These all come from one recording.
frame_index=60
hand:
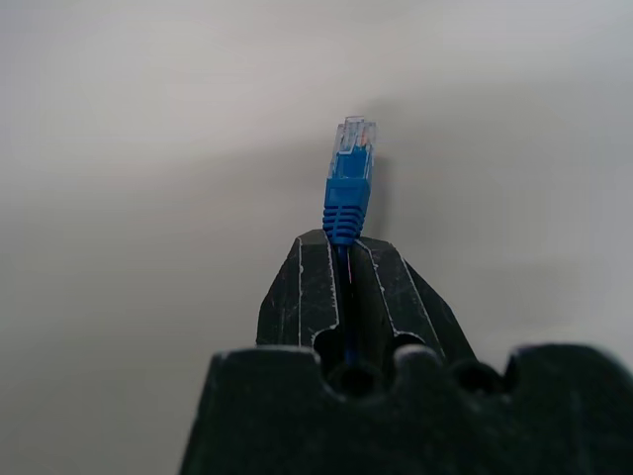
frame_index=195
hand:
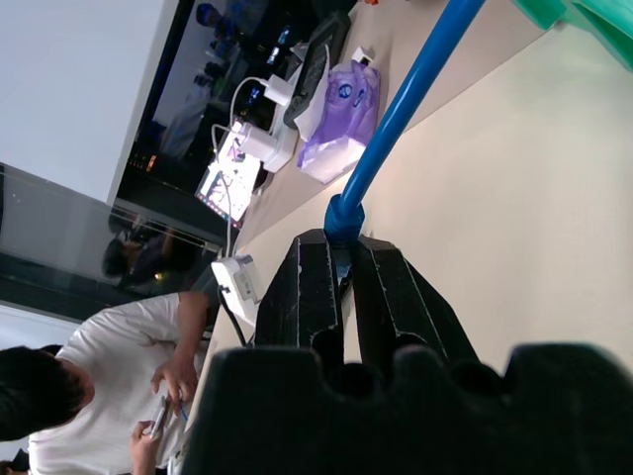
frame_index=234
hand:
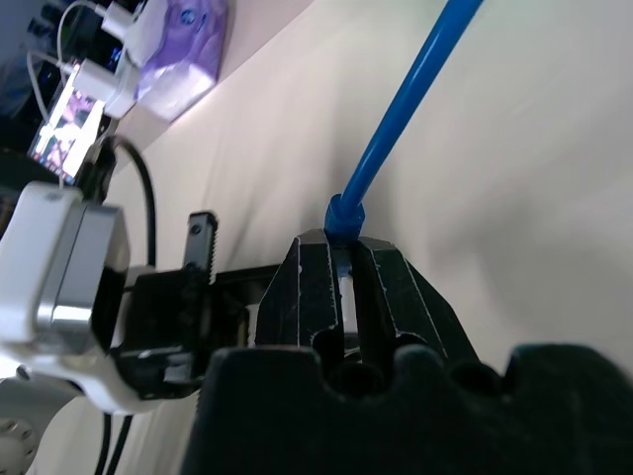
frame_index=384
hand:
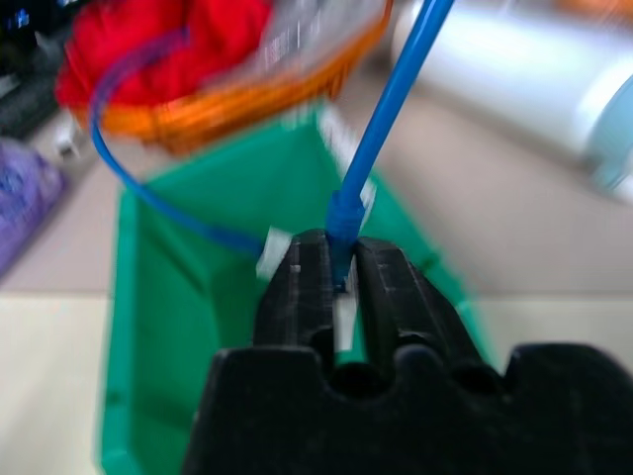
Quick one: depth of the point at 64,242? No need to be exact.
approximately 33 centimetres

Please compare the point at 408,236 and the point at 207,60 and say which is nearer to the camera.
the point at 408,236

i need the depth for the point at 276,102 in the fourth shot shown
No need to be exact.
approximately 24 centimetres

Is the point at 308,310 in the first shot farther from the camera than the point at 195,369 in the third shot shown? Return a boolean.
false

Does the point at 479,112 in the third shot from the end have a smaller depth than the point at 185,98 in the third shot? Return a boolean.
true

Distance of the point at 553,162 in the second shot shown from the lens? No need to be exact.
approximately 21 centimetres

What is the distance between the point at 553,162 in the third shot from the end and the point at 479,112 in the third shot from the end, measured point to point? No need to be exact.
approximately 9 centimetres

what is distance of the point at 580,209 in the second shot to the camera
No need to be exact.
approximately 19 centimetres

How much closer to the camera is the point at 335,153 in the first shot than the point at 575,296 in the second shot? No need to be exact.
6 centimetres

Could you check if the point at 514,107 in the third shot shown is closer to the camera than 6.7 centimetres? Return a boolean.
false

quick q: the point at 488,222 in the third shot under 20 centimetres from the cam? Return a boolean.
true

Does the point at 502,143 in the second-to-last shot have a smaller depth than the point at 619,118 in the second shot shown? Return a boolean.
true

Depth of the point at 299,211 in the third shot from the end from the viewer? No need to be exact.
approximately 52 centimetres

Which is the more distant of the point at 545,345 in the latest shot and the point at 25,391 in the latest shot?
the point at 25,391 in the latest shot

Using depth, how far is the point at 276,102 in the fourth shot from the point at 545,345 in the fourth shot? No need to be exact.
approximately 21 centimetres

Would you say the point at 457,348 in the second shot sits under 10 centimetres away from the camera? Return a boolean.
true

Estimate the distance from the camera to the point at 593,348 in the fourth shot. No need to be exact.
approximately 6 centimetres

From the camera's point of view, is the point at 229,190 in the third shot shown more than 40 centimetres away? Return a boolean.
false

